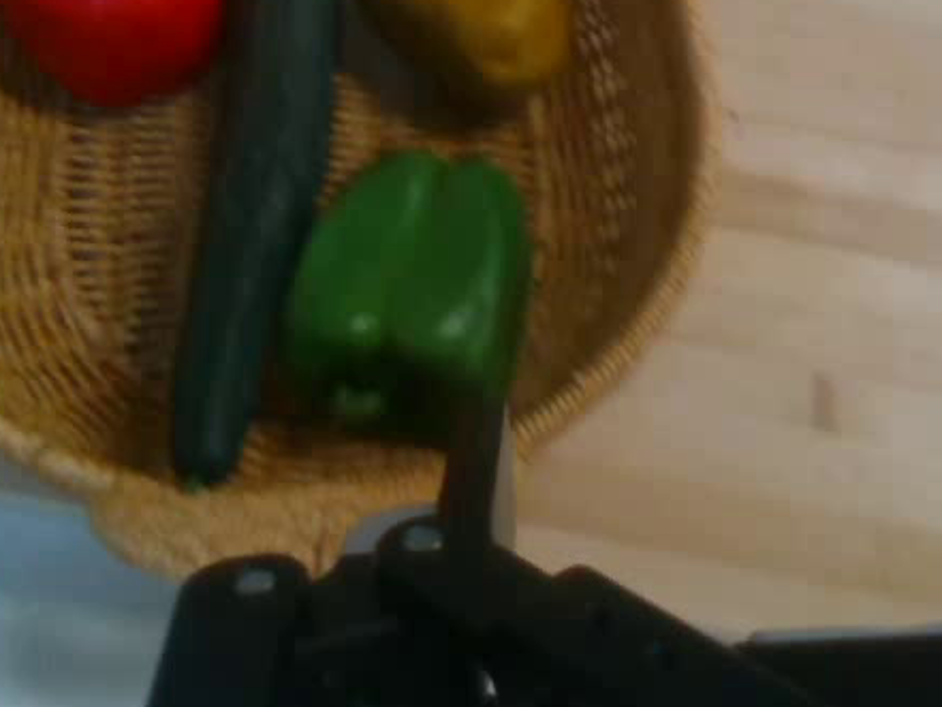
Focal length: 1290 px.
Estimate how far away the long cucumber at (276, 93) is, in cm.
41.9
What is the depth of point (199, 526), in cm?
35.0
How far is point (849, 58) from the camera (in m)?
0.518
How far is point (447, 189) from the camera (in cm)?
41.0
